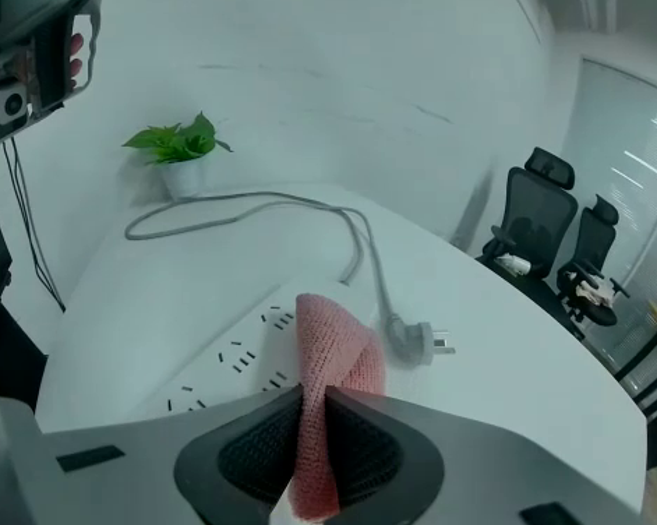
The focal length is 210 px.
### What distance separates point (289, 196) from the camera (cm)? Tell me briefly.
Point (289, 196) appears at a camera distance of 48.3 cm.

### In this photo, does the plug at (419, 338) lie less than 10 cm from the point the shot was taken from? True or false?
False.

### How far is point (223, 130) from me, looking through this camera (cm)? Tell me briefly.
From where the picture was taken, point (223, 130) is about 44.3 cm away.

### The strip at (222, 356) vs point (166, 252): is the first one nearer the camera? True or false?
True.

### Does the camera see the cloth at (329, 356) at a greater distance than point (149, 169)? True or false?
False.

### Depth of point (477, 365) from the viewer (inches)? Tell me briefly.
In camera coordinates, point (477, 365) has a depth of 6.4 in.

